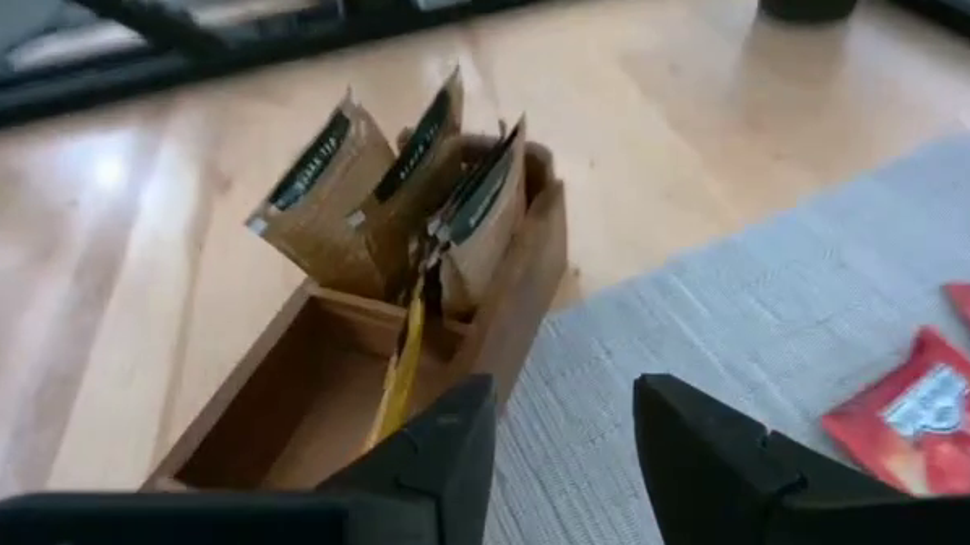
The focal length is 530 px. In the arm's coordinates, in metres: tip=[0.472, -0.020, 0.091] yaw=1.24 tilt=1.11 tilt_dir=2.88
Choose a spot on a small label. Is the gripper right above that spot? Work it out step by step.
Small label: at (927, 411)
Where the gripper would land: (585, 531)
Offset right in the picture ≈ 0.119 m
Offset up in the picture ≈ 0.029 m
Picture right, in the arm's axes = (cos(yaw), sin(yaw)) = (cos(1.24), sin(1.24)) = (0.325, 0.946)
Picture up, in the arm's axes = (-sin(yaw), cos(yaw)) = (-0.946, 0.325)
Move = offset right × picture right + offset up × picture up = 0.119 × (0.325, 0.946) + 0.029 × (-0.946, 0.325) = (0.011, 0.122) m
Target = tip + move = (0.472, -0.020) + (0.011, 0.122) = (0.483, 0.102) m
Distance to move = √(0.011² + 0.122²) = 0.122 m
Lined up (within 0.02 m)? 0.122 ≥ 0.02, so no
